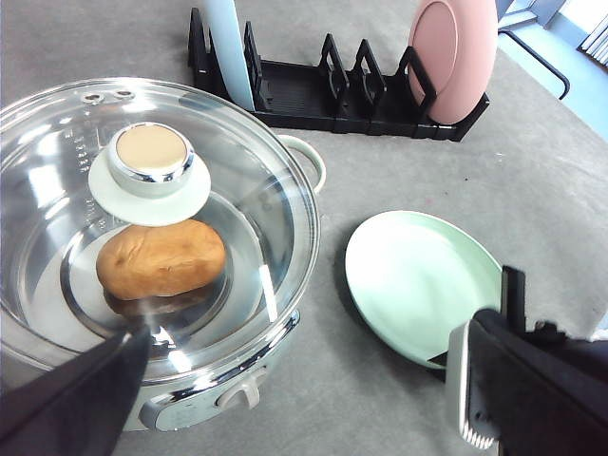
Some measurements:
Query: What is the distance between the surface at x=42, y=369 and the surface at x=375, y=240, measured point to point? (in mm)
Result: 367 millimetres.
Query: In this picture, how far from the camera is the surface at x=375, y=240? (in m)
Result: 0.519 metres.
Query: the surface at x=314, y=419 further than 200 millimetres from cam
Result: Yes.
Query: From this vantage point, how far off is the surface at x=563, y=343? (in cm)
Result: 30.3 centimetres.
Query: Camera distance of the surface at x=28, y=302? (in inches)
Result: 12.8 inches.
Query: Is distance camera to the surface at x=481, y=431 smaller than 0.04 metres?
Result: No.
